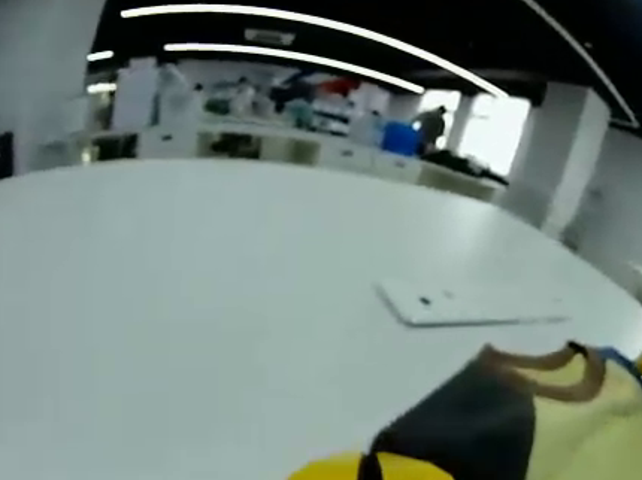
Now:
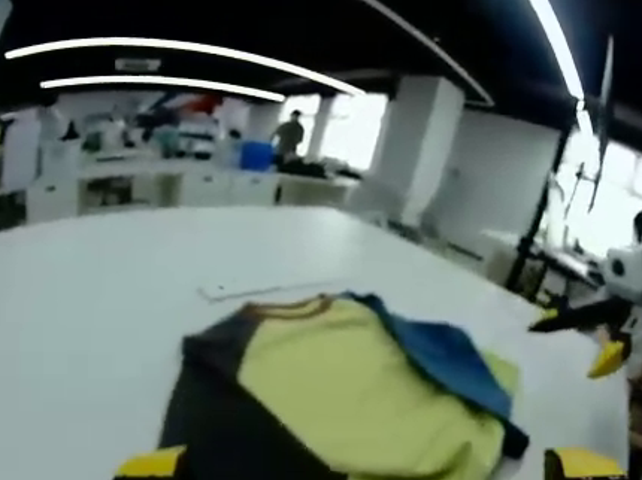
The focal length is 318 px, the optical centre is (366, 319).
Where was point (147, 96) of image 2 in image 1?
[279, 70]
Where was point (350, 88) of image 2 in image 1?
[493, 88]
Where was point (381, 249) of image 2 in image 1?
[580, 273]
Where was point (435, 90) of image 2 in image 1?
[583, 101]
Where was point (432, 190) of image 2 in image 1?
[573, 207]
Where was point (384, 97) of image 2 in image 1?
[527, 103]
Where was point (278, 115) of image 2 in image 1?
[416, 107]
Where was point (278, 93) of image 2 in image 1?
[417, 84]
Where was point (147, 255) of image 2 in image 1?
[277, 215]
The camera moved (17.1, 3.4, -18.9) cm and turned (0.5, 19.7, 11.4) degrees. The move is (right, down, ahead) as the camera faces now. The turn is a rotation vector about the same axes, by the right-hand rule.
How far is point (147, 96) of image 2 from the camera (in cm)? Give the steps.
In image 1: (279, 70)
Lens distortion: too large to triangulate
Depth: about 350.8 cm
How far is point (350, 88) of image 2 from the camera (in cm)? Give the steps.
In image 1: (493, 88)
Lens distortion: too large to triangulate
Depth: about 457.6 cm
